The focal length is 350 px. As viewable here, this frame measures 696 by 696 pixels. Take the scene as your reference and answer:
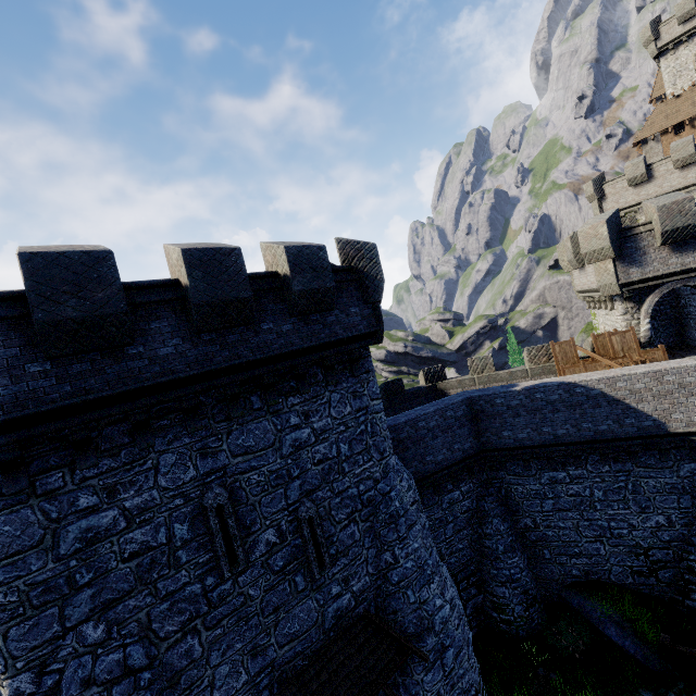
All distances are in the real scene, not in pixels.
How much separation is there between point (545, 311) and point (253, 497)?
267 feet

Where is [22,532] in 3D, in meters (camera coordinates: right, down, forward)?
(-5.73, 3.24, 6.12)

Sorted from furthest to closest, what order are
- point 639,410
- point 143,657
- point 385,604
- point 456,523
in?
point 456,523, point 639,410, point 385,604, point 143,657

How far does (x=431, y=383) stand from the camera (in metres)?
20.4

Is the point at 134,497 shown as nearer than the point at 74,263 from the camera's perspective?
No

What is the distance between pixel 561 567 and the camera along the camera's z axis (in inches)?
623

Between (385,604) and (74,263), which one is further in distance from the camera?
(385,604)

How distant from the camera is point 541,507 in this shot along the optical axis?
15.8 metres

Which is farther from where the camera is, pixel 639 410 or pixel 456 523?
pixel 456 523

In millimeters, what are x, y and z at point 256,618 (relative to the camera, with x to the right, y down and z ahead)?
(-2216, 6516, 8391)

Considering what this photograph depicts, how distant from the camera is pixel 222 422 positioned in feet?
27.7

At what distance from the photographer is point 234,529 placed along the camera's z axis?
821cm

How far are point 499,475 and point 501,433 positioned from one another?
228cm

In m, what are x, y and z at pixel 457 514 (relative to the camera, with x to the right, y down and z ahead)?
(4.96, 7.58, 15.80)

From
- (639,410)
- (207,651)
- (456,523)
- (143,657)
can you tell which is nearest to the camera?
(143,657)

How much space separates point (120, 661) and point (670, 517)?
1903 centimetres

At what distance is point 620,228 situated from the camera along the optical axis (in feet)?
54.4

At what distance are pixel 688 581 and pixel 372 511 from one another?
14.0m

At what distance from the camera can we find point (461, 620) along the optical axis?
1167 cm

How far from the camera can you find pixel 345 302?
34.7ft

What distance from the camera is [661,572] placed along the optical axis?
14.5 metres

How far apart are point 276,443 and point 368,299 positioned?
509cm

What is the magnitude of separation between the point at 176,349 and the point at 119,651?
587 centimetres
